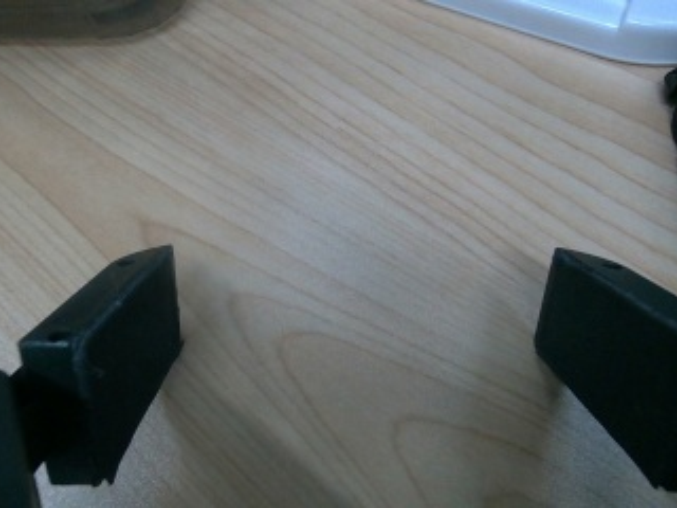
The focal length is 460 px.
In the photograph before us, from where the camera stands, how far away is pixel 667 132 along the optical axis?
135mm

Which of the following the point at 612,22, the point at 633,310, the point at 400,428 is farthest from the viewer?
the point at 612,22

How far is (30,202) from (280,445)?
0.089 m

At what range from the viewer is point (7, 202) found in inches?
4.51

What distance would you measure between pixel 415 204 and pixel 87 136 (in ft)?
0.305

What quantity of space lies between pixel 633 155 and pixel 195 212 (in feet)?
0.392

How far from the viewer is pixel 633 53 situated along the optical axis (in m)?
0.145

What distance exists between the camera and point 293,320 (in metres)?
0.104

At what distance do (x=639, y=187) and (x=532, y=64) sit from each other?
0.050 metres

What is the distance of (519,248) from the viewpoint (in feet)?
0.376

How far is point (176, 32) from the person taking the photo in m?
0.147

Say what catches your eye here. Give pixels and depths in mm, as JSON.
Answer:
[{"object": "white container lid", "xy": [606, 22], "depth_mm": 142}]

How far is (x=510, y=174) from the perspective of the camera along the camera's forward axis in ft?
0.411

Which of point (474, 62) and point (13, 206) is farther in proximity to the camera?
point (474, 62)

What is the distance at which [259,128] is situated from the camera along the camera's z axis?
129 mm

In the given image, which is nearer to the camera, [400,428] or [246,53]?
[400,428]

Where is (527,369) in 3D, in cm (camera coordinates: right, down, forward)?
(4.0, 2.5, 10.1)

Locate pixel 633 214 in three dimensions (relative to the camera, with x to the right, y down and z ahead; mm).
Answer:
(75, -10, 121)
